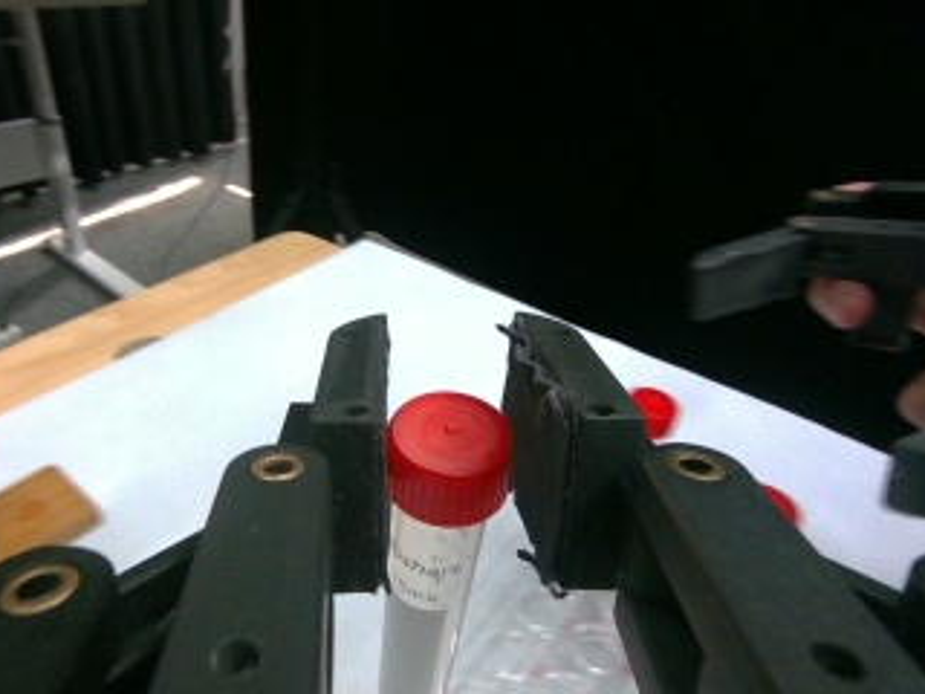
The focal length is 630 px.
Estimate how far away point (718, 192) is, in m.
0.89
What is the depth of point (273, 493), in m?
0.07
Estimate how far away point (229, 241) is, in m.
1.95
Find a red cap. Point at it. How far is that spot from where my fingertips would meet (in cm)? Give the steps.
Where the fingertips would meet: at (443, 389), depth ≈ 11.4 cm
Red cap: at (452, 440), depth ≈ 8.6 cm
Forward = object depth - fingertip depth = 8.6 - 11.4 = -2.8 cm
Right of the fingertips ≈ -0.1 cm
Down from the fingertips ≈ 0.5 cm
Total distance = √(forward² + right² + down²) = √((-2.8)² + (-0.1)² + 0.5²) = 2.8 cm
